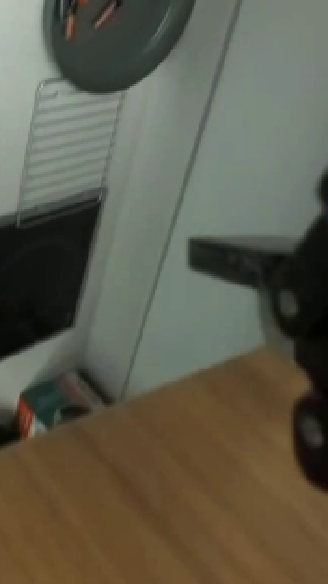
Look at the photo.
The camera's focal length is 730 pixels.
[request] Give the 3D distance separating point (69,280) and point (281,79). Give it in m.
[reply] roughly 0.502 m
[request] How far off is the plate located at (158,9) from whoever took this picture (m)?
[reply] roughly 0.947 m
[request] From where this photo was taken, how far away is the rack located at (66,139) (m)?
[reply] roughly 1.012 m
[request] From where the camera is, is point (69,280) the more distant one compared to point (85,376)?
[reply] no
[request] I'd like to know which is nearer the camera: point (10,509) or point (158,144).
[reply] point (10,509)
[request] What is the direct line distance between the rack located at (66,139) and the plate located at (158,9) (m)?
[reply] roughly 0.220 m
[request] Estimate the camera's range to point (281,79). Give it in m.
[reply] roughly 0.935 m
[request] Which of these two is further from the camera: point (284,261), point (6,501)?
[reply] point (6,501)
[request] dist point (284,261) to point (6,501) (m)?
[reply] roughly 0.237 m
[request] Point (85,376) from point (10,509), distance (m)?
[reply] roughly 1.155 m
